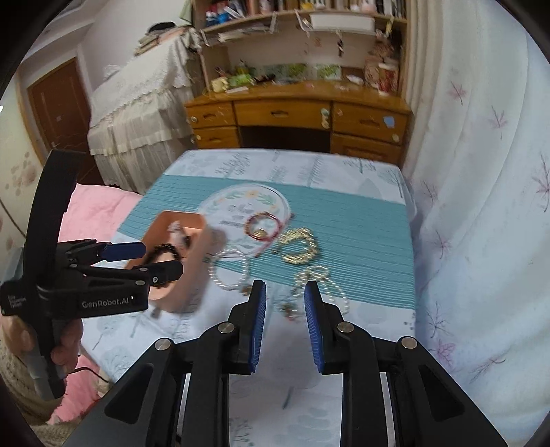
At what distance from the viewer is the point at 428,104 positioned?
0.48 metres

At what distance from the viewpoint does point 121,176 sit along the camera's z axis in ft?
4.86

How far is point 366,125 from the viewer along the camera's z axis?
781 mm

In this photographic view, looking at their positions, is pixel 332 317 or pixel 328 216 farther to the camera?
pixel 328 216

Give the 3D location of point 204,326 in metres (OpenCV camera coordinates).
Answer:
(-0.119, 0.134, 0.276)

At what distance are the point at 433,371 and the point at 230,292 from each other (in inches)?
11.72

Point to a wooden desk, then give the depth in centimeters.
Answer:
(296, 117), 87.0 centimeters

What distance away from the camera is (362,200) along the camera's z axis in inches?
16.34

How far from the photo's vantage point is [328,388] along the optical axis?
21.1 cm

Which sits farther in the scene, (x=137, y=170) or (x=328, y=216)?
(x=137, y=170)

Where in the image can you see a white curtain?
[481,193]

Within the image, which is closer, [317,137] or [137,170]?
[317,137]

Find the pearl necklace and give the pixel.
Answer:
[316, 279]

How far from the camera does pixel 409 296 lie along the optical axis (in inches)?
10.87

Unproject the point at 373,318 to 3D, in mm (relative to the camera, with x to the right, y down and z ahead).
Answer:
(127, 116, 265)

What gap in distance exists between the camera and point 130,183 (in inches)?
59.51

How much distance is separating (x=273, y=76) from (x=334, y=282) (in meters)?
1.35

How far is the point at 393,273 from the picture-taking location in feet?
1.00

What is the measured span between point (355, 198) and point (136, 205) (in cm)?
57.1

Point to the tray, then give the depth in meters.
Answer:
(196, 254), 0.327 meters

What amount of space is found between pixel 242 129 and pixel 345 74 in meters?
0.77
